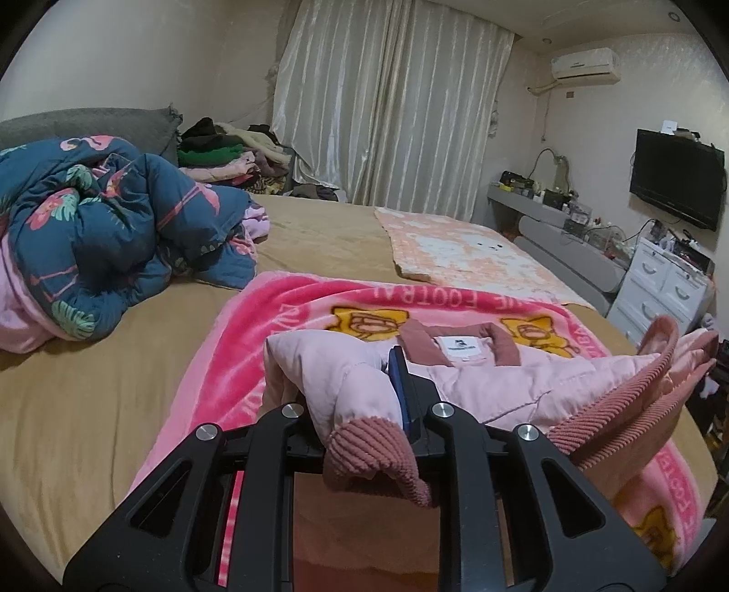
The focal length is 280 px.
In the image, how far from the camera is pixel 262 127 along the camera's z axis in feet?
6.839

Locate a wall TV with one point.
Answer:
(675, 178)

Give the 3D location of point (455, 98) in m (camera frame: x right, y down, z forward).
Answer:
(0.868, -1.809, 2.100)

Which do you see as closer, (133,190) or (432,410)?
(432,410)

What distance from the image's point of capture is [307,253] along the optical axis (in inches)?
33.04

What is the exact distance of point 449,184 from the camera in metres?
2.541

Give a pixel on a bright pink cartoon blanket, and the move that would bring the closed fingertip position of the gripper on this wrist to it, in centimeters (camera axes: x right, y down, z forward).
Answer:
[255,346], offset (-17.8, 5.9, 30.1)

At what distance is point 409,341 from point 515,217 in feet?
8.197

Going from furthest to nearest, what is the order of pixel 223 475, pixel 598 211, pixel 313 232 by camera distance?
pixel 598 211 → pixel 313 232 → pixel 223 475

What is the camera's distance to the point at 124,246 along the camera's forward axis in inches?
16.44

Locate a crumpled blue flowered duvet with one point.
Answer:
(105,237)

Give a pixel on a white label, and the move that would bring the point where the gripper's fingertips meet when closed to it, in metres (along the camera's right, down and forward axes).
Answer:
(460,349), offset (0.172, 0.071, 0.339)

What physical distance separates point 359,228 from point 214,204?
66.0 centimetres

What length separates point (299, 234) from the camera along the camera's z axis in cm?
99.0

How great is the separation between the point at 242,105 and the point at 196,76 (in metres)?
0.587

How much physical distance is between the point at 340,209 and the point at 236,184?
79.5cm

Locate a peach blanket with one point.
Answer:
[474, 255]

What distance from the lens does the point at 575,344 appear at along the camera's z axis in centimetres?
54.2

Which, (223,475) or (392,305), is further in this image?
(392,305)

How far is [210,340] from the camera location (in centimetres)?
41.4

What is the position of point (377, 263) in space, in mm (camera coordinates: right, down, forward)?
(39, -79, 848)

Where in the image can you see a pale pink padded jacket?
(497, 387)

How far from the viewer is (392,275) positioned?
0.787 metres
